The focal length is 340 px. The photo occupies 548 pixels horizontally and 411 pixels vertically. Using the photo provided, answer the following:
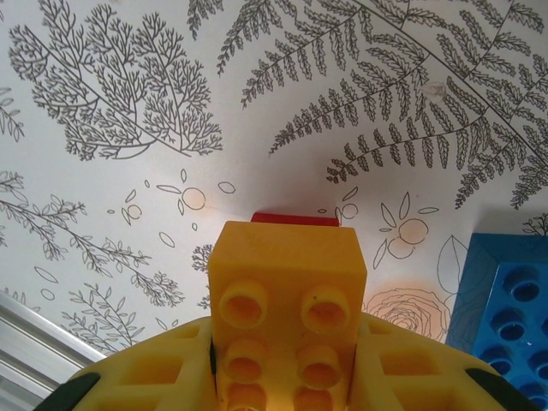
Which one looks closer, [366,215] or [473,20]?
[473,20]

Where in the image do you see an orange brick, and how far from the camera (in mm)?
(287, 291), 68 mm

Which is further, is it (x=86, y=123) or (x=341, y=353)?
(x=86, y=123)

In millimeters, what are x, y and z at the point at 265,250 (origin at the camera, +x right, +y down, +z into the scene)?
(-2, 10, 72)

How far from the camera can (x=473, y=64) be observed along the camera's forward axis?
9.8 cm

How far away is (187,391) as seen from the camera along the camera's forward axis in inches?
2.36

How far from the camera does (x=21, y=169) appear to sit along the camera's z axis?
5.07 inches

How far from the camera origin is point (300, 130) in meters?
0.112

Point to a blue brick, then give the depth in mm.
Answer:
[505,300], 106 mm

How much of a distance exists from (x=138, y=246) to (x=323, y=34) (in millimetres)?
105

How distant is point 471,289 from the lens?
119 mm

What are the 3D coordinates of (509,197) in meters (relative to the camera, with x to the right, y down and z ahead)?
(0.080, -0.003, 0.113)

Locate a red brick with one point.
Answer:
(295,219)

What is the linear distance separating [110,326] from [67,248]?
0.043 meters

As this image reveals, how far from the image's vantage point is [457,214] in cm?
11.7

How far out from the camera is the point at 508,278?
103mm

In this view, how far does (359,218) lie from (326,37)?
6.1cm

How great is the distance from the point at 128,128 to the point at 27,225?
6.7 cm

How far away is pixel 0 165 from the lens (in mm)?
129

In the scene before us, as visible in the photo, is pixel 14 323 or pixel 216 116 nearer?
pixel 216 116
